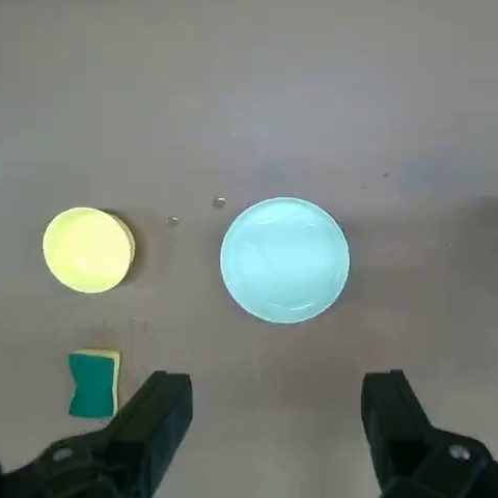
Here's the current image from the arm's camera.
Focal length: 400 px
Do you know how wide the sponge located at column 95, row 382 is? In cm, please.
Close to 6.7 centimeters.
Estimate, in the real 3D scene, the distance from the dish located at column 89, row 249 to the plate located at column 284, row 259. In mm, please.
Straight line: 285 millimeters.
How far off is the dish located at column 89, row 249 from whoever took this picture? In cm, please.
About 58.3 centimeters.
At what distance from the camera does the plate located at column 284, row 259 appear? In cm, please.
59.1 centimeters.
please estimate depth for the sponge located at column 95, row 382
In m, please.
Around 0.616 meters.
